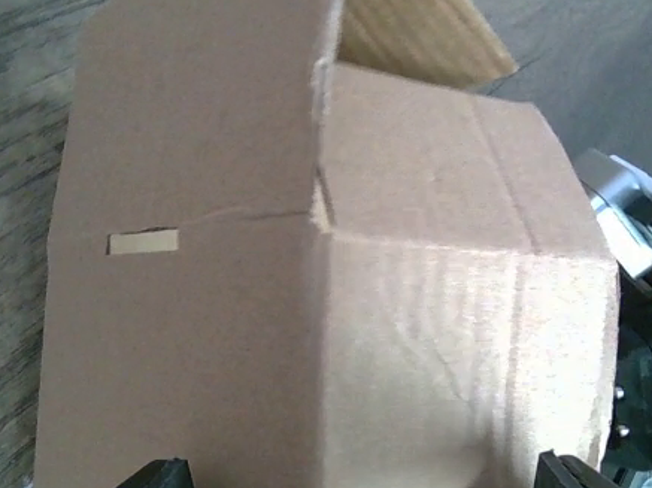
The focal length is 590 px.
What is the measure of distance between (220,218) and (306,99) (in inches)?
0.93

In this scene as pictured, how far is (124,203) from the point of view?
0.391 ft

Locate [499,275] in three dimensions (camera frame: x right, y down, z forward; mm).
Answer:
(27, 5, 91)

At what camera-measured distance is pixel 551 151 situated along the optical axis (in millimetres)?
115

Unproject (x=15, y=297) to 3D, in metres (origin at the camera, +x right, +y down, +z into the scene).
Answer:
(-0.084, 0.015, 0.163)

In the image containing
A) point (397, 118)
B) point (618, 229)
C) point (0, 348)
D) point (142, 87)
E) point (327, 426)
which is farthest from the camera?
point (618, 229)

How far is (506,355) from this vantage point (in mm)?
91

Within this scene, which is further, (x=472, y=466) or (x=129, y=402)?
(x=129, y=402)

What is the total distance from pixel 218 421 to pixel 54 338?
0.068 meters

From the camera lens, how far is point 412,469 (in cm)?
8.4

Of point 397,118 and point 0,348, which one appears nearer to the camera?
point 397,118

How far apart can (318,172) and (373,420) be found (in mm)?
37

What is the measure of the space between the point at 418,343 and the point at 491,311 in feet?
0.046

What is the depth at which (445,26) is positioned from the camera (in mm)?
114

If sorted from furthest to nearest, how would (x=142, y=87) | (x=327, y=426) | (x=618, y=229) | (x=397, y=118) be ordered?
(x=618, y=229), (x=142, y=87), (x=397, y=118), (x=327, y=426)

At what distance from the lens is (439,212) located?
0.091 meters

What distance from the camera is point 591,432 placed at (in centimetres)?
9.8

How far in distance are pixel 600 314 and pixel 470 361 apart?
0.029m

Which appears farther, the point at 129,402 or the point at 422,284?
the point at 129,402

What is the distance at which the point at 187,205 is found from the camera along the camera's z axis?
0.104 m

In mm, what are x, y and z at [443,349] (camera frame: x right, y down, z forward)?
(18, 16, 87)

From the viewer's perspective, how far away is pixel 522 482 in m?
0.092

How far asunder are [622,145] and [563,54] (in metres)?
0.081
